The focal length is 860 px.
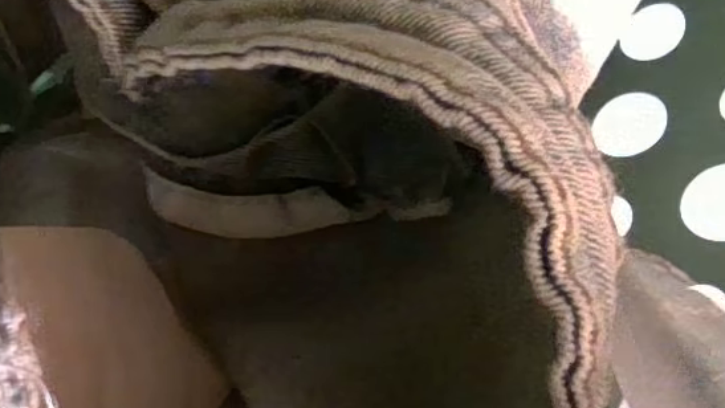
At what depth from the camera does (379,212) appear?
18.3 cm

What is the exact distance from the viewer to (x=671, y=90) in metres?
0.205

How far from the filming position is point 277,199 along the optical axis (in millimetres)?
186

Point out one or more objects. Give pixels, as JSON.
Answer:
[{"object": "denim clothes", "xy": [370, 101]}]

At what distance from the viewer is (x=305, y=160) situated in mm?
179

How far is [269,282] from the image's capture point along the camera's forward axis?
7.16 inches

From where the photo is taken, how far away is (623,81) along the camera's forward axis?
0.211 metres
